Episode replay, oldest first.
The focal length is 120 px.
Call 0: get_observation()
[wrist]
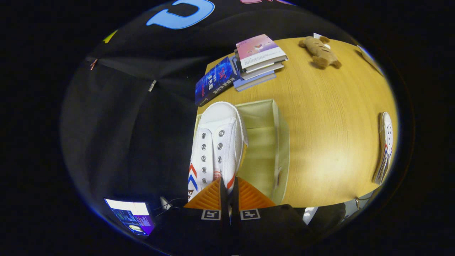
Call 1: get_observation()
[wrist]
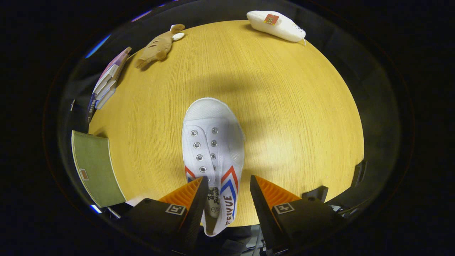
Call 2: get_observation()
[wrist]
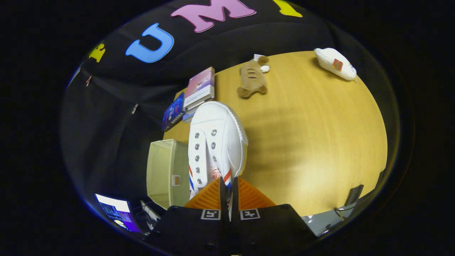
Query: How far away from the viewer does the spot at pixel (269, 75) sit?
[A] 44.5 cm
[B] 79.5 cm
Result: A
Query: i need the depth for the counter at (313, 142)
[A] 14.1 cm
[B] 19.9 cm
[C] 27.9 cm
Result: C
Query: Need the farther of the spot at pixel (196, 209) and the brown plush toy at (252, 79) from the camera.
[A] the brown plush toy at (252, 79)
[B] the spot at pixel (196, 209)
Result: A
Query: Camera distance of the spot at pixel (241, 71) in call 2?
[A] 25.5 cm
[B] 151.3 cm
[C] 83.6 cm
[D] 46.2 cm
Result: D
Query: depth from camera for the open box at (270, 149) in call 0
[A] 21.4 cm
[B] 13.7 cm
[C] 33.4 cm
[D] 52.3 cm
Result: C
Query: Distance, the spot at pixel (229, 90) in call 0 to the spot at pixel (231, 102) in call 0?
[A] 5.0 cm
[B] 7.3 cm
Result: B
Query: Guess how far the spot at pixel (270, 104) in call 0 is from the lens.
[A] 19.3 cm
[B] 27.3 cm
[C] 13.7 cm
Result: A
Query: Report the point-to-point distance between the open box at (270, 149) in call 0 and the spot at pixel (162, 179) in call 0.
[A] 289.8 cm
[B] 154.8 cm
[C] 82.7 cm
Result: C
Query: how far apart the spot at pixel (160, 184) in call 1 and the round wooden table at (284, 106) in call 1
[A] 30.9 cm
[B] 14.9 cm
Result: A
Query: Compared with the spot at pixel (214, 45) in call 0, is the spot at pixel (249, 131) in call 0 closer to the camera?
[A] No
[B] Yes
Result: B
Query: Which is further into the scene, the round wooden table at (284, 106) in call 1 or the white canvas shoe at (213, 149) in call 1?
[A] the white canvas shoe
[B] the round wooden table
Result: B
